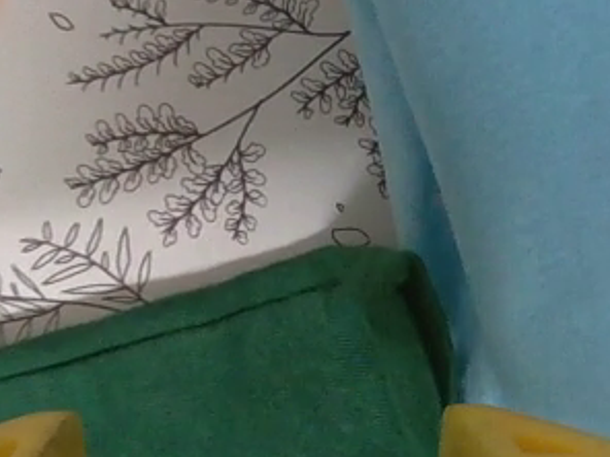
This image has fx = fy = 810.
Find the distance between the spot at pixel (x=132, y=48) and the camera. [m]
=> The camera is 0.144 metres from the spot at pixel (x=132, y=48).
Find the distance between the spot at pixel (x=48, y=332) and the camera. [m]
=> Around 0.142 metres.
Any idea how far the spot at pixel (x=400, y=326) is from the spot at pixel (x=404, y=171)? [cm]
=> Around 3.8 centimetres.
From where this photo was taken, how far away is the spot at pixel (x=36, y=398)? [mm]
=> Roughly 140 millimetres.
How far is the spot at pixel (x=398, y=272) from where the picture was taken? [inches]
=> It's about 5.6 inches away.
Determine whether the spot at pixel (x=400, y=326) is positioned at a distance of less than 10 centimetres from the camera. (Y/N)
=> N
